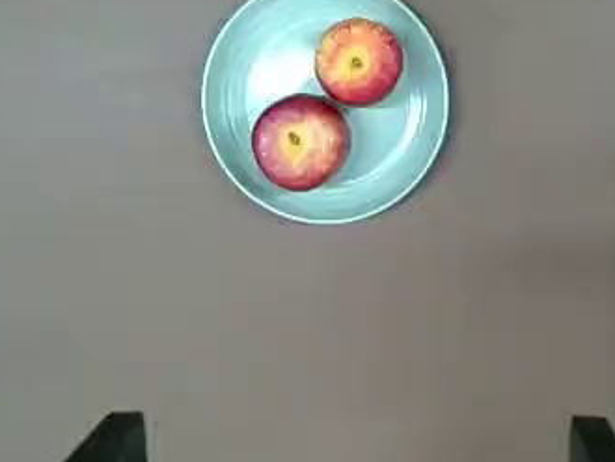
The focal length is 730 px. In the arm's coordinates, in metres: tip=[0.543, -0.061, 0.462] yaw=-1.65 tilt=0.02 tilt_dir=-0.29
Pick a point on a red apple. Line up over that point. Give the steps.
Red apple: pixel (299, 135)
Where the gripper would land: (396, 198)
Gap right in the image ≈ -0.072 m
Gap up in the image ≈ 0.053 m
Image right, in the arm's axes = (cos(yaw), sin(yaw)) = (cos(-1.65), sin(-1.65)) = (-0.079, -0.997)
Image up, in the arm's axes = (-sin(yaw), cos(yaw)) = (0.997, -0.079)
Move = gap right × image right + gap up × image up = -0.072 × (-0.079, -0.997) + 0.053 × (0.997, -0.079) = (0.059, 0.068) m
Goal = tip + move = (0.543, -0.061) + (0.059, 0.068) = (0.602, 0.007) m
Distance to move = √(0.059² + 0.068²) = 0.090 m
Lined up before the move (within 0.02 m)? 0.090 ≥ 0.02, so no
